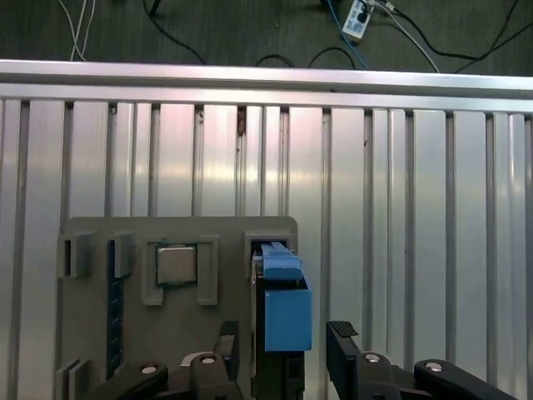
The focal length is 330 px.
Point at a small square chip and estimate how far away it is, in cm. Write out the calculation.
Pixel: (176, 265)
Edge pixels: (157, 265), (196, 265)
Size in the image = 196 - 157 = 39 px
Actual size: about 3.2 cm
Depth = focal length * actual size / size in the image = 330 * 3.2 / 39 = 27.1 cm
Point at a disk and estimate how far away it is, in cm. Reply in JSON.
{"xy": [283, 317], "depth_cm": 14.4}
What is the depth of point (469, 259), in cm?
31.1
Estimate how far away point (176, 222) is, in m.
0.295
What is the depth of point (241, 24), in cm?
116.9
